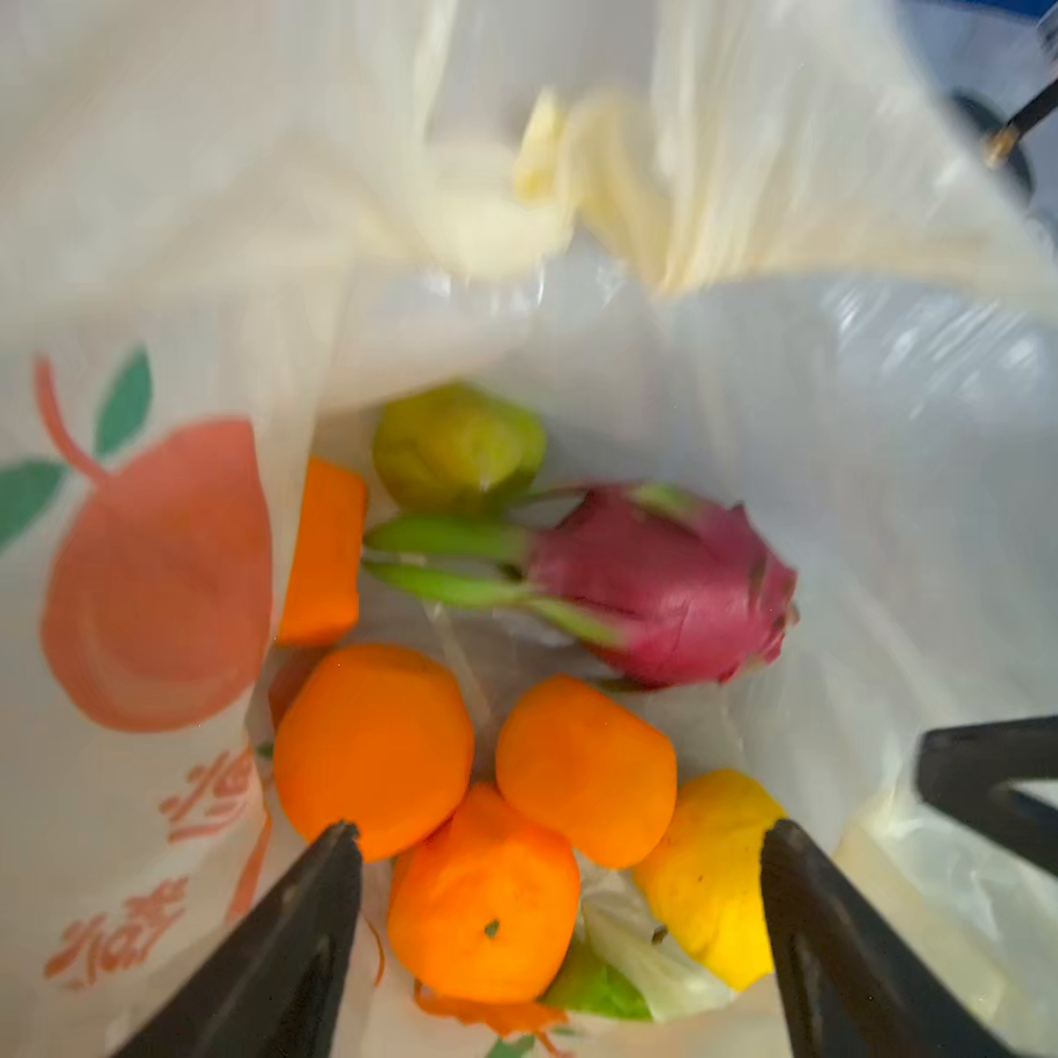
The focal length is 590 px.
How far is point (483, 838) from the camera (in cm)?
22.4
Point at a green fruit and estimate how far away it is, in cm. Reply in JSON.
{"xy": [458, 446], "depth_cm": 23.8}
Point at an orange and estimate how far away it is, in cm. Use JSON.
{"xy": [587, 769], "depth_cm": 23.5}
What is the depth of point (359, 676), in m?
0.22
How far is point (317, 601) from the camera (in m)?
0.21
